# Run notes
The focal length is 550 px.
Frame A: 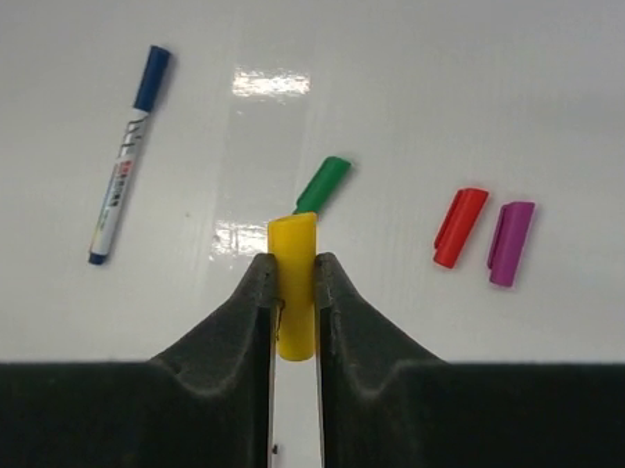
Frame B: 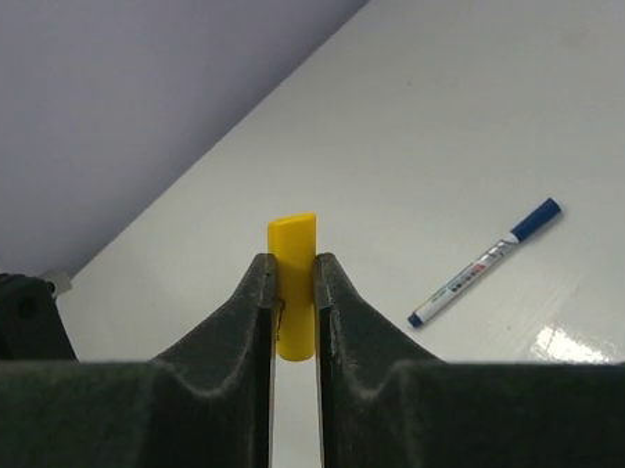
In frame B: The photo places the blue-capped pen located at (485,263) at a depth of 0.404 meters.
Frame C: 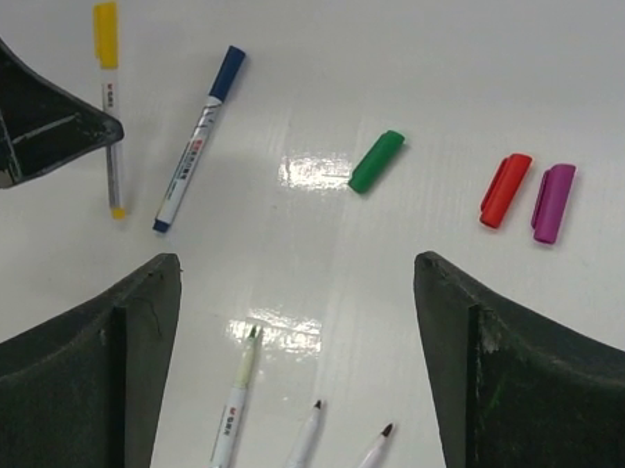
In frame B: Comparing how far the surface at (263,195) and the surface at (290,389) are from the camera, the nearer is the surface at (290,389).
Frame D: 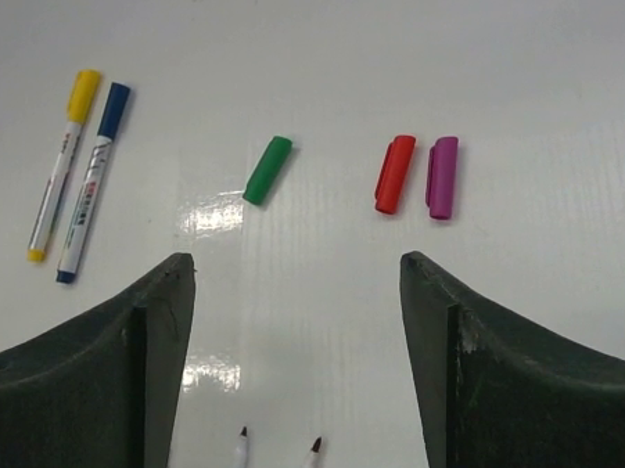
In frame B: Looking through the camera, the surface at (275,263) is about 0.137 meters away.
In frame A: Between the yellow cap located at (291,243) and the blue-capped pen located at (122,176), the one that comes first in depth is the yellow cap.
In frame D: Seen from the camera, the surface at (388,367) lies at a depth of 0.266 meters.
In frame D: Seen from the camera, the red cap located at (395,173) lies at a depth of 0.281 meters.
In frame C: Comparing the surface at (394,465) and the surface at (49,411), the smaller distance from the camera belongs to the surface at (49,411).
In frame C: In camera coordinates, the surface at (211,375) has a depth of 0.328 meters.
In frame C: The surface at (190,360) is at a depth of 0.335 meters.
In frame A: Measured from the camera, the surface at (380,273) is 0.287 meters away.
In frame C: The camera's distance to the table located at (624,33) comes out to 0.295 meters.
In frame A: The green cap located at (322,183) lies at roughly 0.290 meters from the camera.
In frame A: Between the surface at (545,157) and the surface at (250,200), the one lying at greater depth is the surface at (250,200).
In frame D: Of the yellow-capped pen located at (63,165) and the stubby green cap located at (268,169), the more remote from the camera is the yellow-capped pen.
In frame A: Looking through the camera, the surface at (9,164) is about 0.369 meters away.
